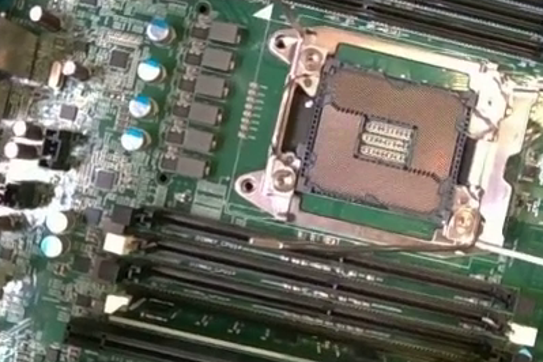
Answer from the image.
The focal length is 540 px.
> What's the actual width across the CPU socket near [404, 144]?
Roughly 0.085 m
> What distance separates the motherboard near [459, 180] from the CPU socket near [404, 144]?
Roughly 0.025 m
